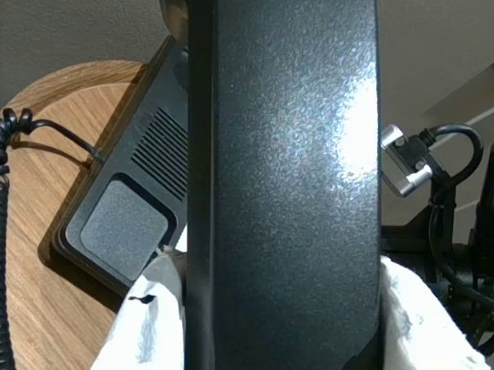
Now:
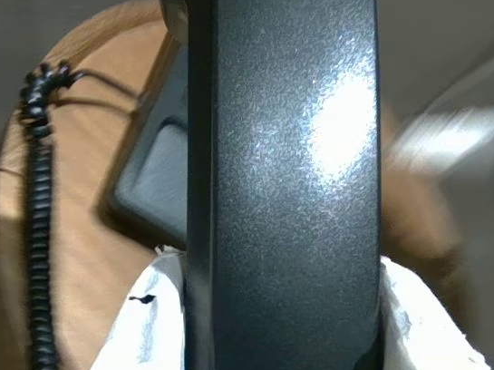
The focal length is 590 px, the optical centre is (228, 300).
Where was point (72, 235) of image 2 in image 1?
[15, 270]
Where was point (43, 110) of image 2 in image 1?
[2, 150]
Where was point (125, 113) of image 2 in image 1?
[78, 162]
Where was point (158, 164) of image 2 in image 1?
[103, 214]
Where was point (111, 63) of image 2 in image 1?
[69, 116]
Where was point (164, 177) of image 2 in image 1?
[107, 226]
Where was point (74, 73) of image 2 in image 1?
[35, 121]
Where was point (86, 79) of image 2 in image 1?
[45, 128]
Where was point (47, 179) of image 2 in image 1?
[1, 215]
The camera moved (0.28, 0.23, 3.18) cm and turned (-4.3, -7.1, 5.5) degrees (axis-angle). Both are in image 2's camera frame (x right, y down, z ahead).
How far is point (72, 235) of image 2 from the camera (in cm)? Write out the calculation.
Match in image 1: (15, 270)
Lens distortion: small
With the camera's turn undone = (15, 270) rotated by (4.3, 7.1, -5.5) degrees = (90, 244)
Parallax in x = 90 - 72 = 18 px
Pixels from centre = 90 - 228 = -138 px
Depth = (focal length * move right - pixels from centre * move ahead) / parallax = (590 * 0.28 - (-138) * 3.18) / 18 = (165.2 - (-438.84)) / 18 = 604.04 / 18 = 33.6 cm
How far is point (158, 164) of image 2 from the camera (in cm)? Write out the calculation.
Match in image 1: (103, 214)
Lens distortion: small
With the camera's turn undone = (103, 214) rotated by (4.3, 7.1, -5.5) degrees = (167, 179)
Parallax in y = 179 - 164 = 15 px
Pixels from centre = 179 - 300 = -121 px
Depth = (focal length * move down - pixels from centre * move ahead) / parallax = (590 * 0.23 - (-121) * 3.18) / 15 = (135.7 - (-384.78)) / 15 = 520.48 / 15 = 34.7 cm
